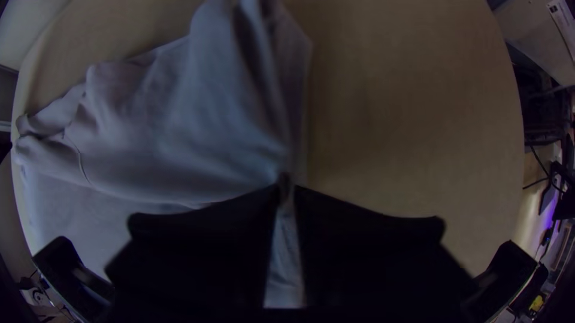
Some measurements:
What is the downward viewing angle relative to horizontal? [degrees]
86
